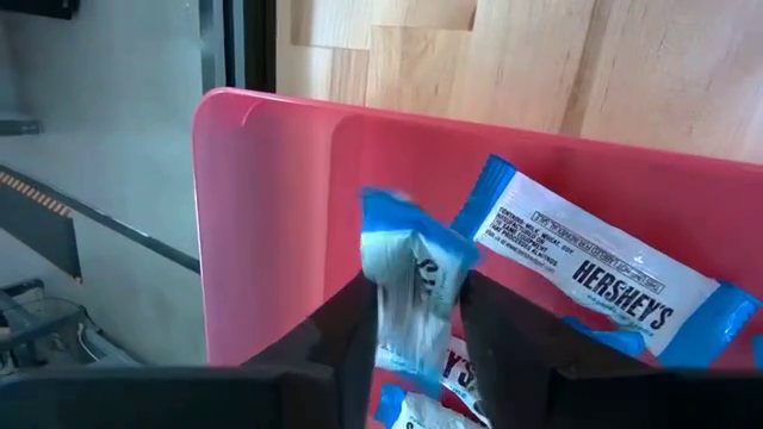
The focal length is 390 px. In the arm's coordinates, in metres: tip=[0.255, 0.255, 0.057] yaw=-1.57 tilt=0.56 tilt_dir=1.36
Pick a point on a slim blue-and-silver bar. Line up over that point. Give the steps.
Slim blue-and-silver bar: at (410, 280)
Where the gripper would land: (420, 285)
Offset right in the picture ~ 0.004 m
Offset up in the picture ~ 0.008 m
Picture right, in the arm's axes = (cos(yaw), sin(yaw)) = (cos(-1.57), sin(-1.57)) = (0.001, -1.000)
Picture up, in the arm's axes = (-sin(yaw), cos(yaw)) = (1.000, 0.001)
Move = offset right * picture right + offset up * picture up = 0.004 * (0.001, -1.000) + 0.008 * (1.000, 0.001) = (0.008, -0.004) m
Goal = tip + move = (0.255, 0.255) + (0.008, -0.004) = (0.263, 0.251) m
Length of the move = sqrt(0.008**2 + (-0.004)**2) = 0.009 m
Lined up already (within 0.02 m)? 0.009 < 0.02, so yes
